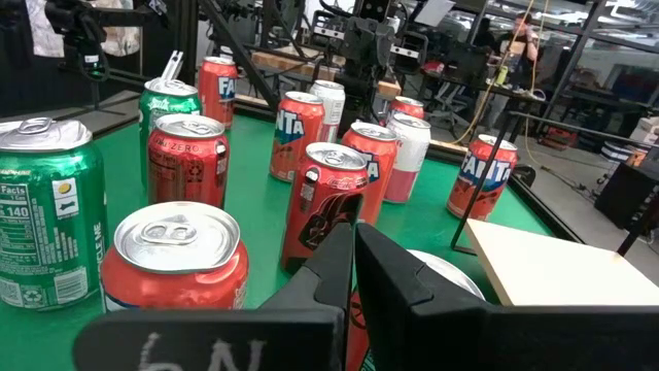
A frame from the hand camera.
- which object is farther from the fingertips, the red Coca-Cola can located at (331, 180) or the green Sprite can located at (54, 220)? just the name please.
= green Sprite can
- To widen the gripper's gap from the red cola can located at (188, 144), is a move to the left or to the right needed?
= right
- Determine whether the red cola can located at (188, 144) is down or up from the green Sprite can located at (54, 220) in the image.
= up
